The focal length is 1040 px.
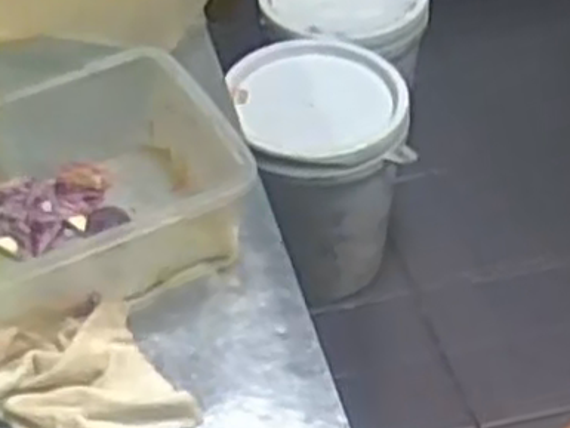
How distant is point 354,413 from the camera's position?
5.359ft

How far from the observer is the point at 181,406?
29.85 inches

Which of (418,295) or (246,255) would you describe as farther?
(418,295)

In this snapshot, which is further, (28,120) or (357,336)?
(357,336)

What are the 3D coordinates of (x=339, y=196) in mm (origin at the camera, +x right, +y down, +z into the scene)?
(85, -27, 1655)

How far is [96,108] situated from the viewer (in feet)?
3.043

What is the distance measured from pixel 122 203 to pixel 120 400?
8.43 inches

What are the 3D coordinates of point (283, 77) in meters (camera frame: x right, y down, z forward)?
(-0.004, -0.220, 1.706)

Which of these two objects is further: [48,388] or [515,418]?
[515,418]

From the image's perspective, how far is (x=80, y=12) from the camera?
1040mm

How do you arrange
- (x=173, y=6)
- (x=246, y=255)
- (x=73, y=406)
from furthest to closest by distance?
1. (x=173, y=6)
2. (x=246, y=255)
3. (x=73, y=406)

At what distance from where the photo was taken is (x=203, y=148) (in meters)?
0.859

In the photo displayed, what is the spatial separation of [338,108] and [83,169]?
798 millimetres

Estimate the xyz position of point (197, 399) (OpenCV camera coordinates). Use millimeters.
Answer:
(-64, 137, 766)

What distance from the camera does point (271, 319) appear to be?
83.1 centimetres

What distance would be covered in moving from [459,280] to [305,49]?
47.9 centimetres

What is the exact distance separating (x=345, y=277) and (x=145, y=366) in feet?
3.399

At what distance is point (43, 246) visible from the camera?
882mm

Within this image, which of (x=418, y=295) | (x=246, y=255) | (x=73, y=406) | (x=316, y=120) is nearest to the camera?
(x=73, y=406)

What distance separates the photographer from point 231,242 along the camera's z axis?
876 millimetres

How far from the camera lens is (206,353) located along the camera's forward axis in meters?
0.799

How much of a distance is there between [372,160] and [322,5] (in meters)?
0.367

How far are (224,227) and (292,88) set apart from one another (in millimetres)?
847
